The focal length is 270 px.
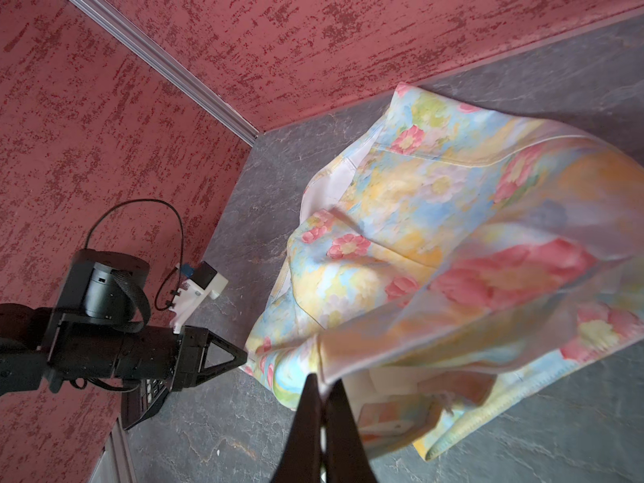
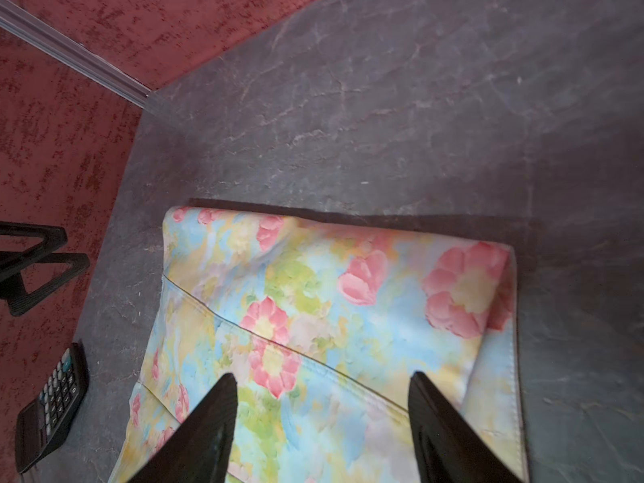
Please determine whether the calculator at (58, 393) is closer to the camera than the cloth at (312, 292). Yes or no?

No.

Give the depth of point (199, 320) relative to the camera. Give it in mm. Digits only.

255

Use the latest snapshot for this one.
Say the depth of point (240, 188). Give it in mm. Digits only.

318

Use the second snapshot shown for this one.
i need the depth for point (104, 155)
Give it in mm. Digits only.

596

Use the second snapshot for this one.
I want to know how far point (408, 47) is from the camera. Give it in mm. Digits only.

222

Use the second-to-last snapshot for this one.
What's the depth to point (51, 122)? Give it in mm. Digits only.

507

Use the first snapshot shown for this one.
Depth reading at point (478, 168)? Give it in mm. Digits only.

277

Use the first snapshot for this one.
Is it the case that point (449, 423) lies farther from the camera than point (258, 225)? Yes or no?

No.

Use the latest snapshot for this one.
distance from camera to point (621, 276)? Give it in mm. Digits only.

128

